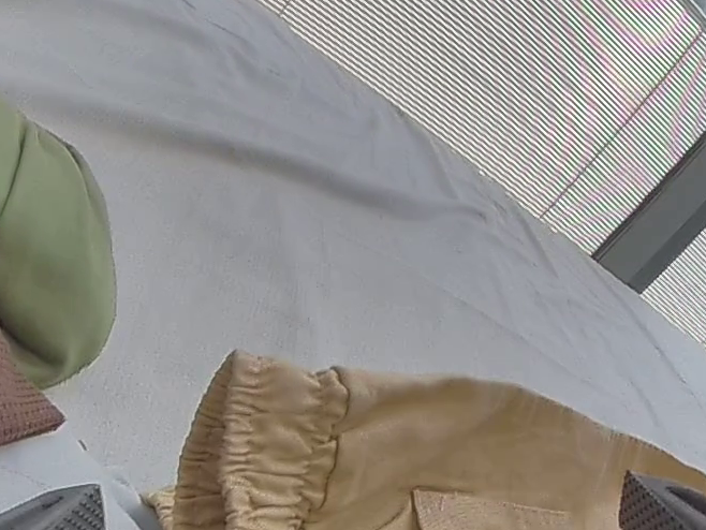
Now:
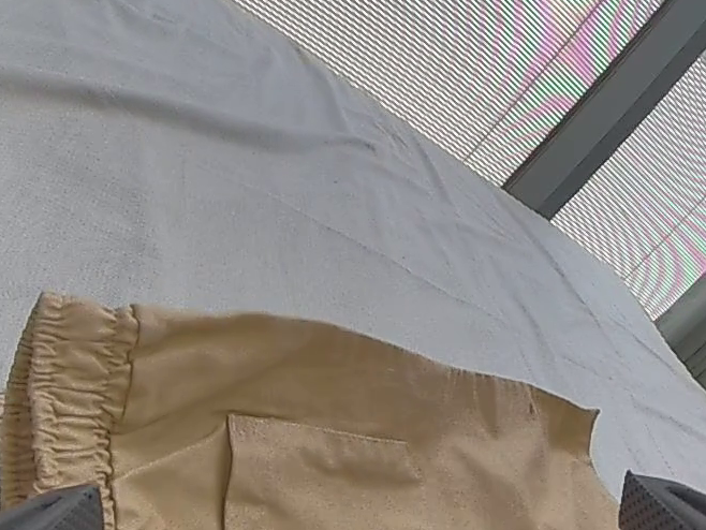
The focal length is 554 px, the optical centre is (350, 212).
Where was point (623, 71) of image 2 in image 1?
out of view
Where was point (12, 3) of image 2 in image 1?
[139, 47]
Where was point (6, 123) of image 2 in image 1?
[147, 174]
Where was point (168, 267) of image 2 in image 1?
[324, 344]
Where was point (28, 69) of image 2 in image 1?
[163, 116]
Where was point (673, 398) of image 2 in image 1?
out of view
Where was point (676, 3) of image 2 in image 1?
out of view
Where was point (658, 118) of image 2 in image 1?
out of view
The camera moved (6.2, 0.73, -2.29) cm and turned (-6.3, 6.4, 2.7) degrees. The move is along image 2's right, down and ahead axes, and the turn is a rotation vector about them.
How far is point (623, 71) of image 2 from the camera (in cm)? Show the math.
Same point in image 1: out of view, so can't triangulate
Depth by eye ≈ 132.7 cm
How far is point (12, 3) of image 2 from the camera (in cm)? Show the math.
Same point in image 1: (139, 47)
Lens distortion: too large to triangulate
Depth by eye ≈ 40.9 cm
